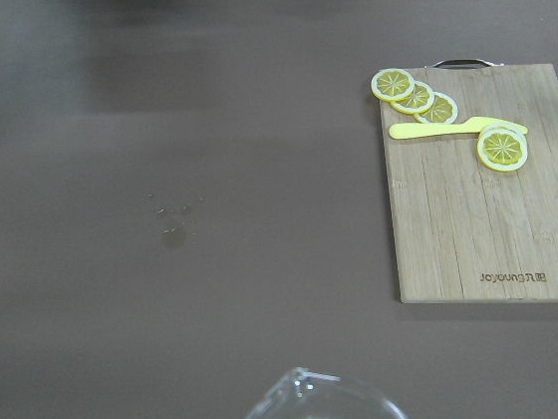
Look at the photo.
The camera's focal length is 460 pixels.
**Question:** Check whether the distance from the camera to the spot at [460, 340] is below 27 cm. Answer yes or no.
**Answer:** no

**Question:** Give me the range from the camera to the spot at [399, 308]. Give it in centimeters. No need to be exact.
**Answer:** 51 cm

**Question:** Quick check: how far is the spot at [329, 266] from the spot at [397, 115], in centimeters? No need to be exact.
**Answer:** 22 cm

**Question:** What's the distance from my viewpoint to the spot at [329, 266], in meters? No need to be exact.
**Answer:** 0.54 m

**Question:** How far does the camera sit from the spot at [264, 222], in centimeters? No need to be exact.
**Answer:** 57 cm

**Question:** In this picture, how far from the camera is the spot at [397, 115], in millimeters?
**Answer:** 606 mm

